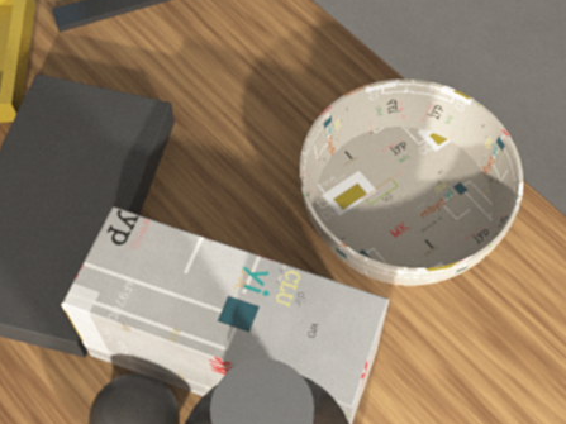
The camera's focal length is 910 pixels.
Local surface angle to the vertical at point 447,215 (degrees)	90
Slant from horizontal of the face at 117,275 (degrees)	0
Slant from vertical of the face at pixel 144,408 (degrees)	68
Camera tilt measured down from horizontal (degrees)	62
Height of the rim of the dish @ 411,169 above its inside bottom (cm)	3.4
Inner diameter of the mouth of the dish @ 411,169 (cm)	11.4
